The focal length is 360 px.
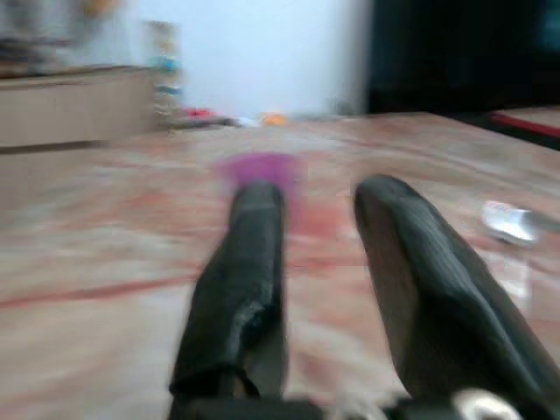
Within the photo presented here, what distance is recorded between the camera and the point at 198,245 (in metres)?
0.372

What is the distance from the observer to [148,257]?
0.357 m

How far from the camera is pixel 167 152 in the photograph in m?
0.772

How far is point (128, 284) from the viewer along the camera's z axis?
31.5 centimetres

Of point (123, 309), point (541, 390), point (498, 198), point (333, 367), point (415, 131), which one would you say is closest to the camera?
point (541, 390)

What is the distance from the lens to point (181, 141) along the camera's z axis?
2.875 feet

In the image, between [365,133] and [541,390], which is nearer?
[541,390]

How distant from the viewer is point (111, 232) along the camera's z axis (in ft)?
1.371

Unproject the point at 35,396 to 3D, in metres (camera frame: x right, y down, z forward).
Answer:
(-0.146, 0.115, 0.212)

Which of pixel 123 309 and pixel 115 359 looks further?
pixel 123 309

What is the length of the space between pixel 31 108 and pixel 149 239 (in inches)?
30.41

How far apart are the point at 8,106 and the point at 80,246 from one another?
763 millimetres

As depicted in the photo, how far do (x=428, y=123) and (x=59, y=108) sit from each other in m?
0.961

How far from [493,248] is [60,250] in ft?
1.452

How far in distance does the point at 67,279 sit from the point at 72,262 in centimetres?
3.2

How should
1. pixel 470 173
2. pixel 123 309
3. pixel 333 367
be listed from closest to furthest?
pixel 333 367 → pixel 123 309 → pixel 470 173

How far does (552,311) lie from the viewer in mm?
249

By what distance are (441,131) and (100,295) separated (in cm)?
79.4

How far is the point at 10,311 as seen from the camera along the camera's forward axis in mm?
290

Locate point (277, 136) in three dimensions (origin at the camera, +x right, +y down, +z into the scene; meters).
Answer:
(-0.003, -0.172, 0.865)

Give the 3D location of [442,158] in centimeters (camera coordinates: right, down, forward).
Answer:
(28.5, -8.3, 61.4)

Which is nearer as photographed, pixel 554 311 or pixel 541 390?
pixel 541 390

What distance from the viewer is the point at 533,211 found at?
1.243ft
